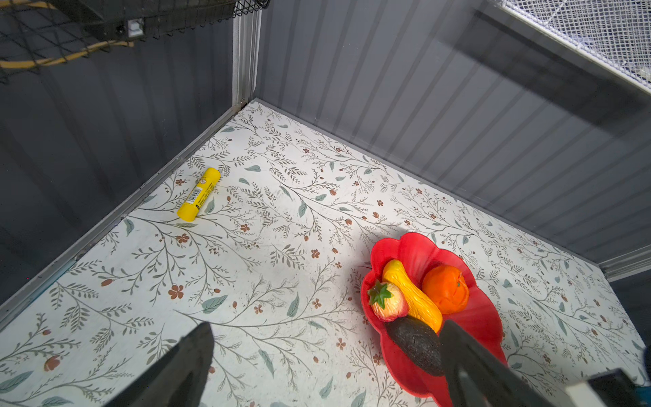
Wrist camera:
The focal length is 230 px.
Between point column 586, row 112 and the yellow cylindrical stick at column 199, row 194, which is at greater depth? point column 586, row 112
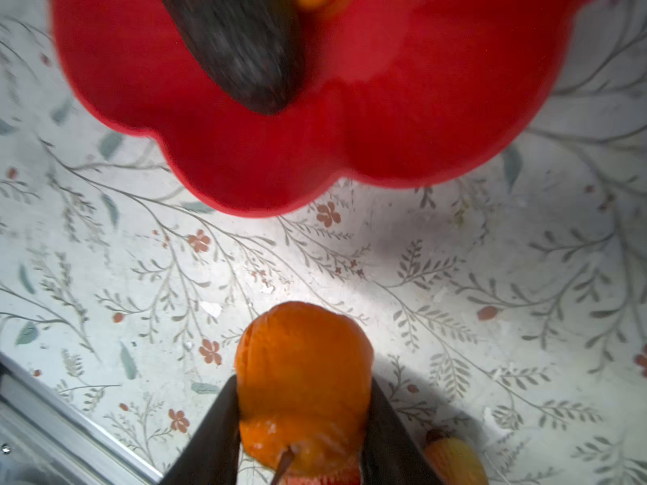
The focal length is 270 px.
Between point column 36, row 255 and point column 356, row 392, which is at greater depth? point column 36, row 255
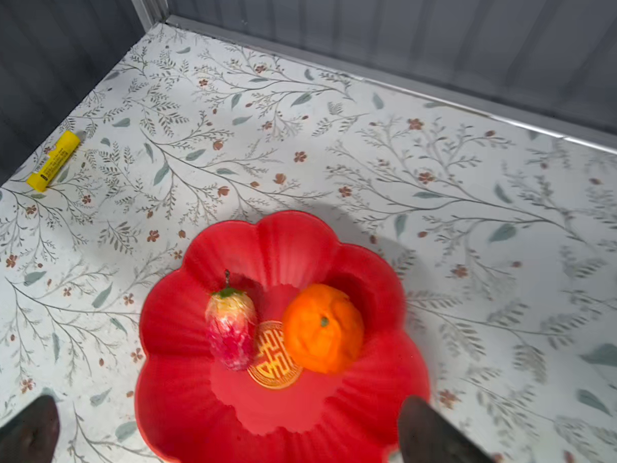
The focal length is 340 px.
Between the thin yellow marker stick at column 53, row 166 and the red-yellow strawberry-like fruit at column 230, row 329, which is at greater depth? thin yellow marker stick
